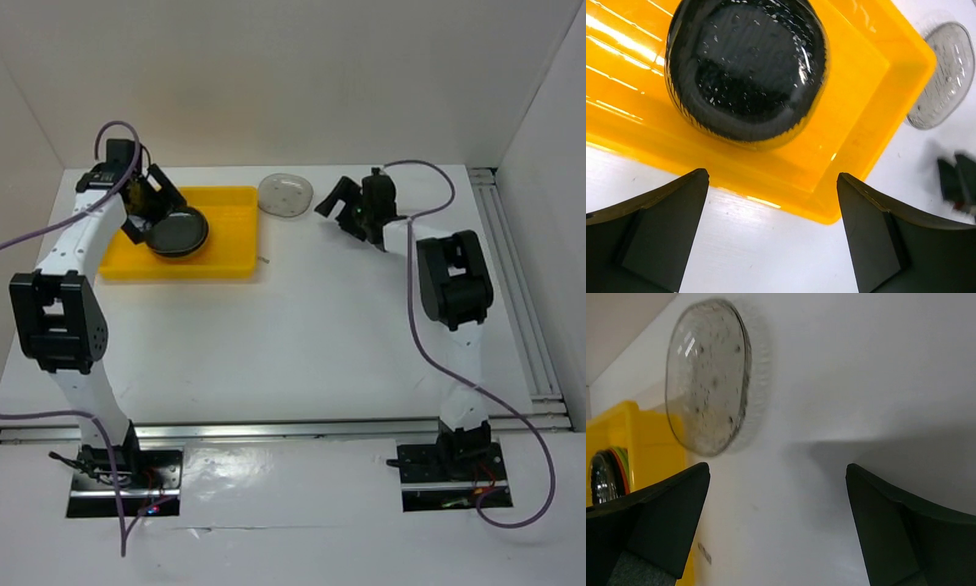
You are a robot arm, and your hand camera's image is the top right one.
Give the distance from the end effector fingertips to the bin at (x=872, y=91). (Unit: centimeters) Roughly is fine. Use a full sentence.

The separation between the fingertips and the bin at (x=872, y=91) measures 25 centimetres.

